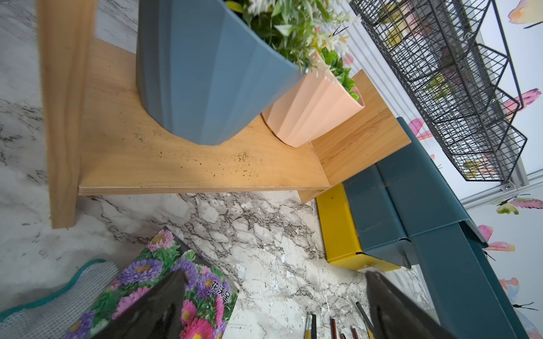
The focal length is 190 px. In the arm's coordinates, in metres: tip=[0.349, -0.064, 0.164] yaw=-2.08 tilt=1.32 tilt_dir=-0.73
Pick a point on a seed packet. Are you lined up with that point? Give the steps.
Seed packet: at (142, 271)
Spot straight below the gripper: (168, 321)
Offset right in the image ≈ -0.039 m
Offset up in the image ≈ 0.027 m
Image right, in the arm's axes = (cos(yaw), sin(yaw)) = (cos(-2.08), sin(-2.08)) = (-0.487, -0.873)
Image up, in the arm's axes = (-sin(yaw), cos(yaw)) = (0.873, -0.487)
Move = offset right × image right + offset up × image up = -0.039 × (-0.487, -0.873) + 0.027 × (0.873, -0.487) = (0.043, 0.021) m
New position = tip + move = (0.349, -0.064) + (0.043, 0.021) = (0.392, -0.043) m
Distance to move = √(0.043² + 0.021²) = 0.048 m
Lined up (within 0.02 m)? 0.048 ≥ 0.02, so no
